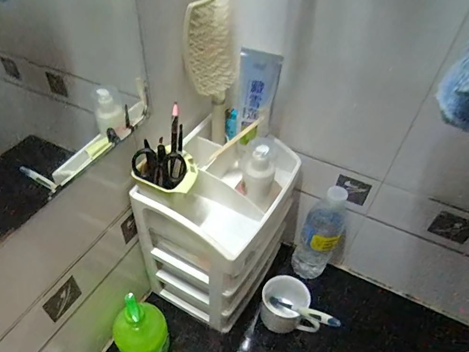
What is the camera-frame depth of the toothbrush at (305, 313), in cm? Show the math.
Edges: (268, 299), (341, 324)
Physical size across the view ≈ 12.5 cm
Size in the image = sqrt((341 - 268)^2 + (324 - 299)^2) = 77 px
Focal length ≈ 360 px
Depth = focal length * physical size / size in the image = 360 * 12.5 / 77 = 58.4 cm
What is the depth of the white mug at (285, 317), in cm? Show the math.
Edges: (262, 323), (319, 323)
Physical size across the view ≈ 9.9 cm
Size in the image = 319 - 262 = 57 px
Depth = focal length * physical size / size in the image = 360 * 9.9 / 57 = 62.5 cm
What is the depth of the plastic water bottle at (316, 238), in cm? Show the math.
Edges: (339, 186), (306, 280)
Physical size across the view ≈ 17.7 cm
Size in the image = sqrt((339 - 306)^2 + (280 - 186)^2) = 100 px
Depth = focal length * physical size / size in the image = 360 * 17.7 / 100 = 63.7 cm
